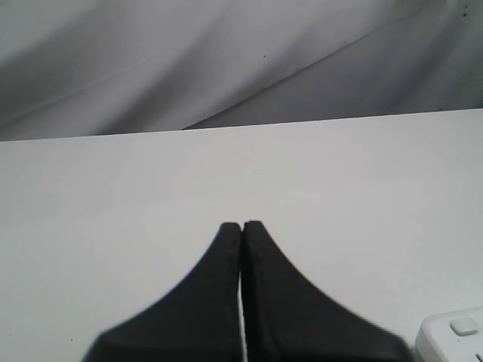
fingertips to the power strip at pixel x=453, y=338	Right by 0.147 m / down by 0.134 m / forward by 0.102 m.
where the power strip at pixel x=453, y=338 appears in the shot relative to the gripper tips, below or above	Below.
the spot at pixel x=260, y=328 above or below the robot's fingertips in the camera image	Below.
